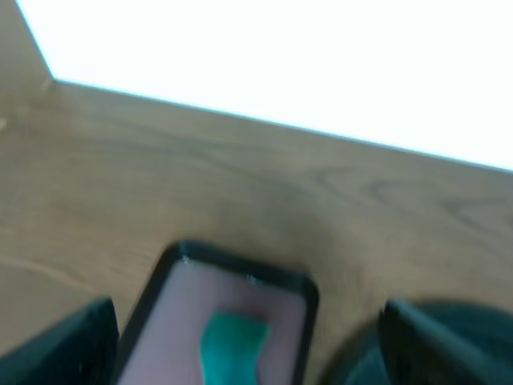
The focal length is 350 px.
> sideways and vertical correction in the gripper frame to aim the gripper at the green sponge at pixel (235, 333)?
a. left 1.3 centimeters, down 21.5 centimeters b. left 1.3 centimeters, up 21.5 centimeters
a
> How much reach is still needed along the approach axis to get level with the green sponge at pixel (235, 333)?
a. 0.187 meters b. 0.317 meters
a
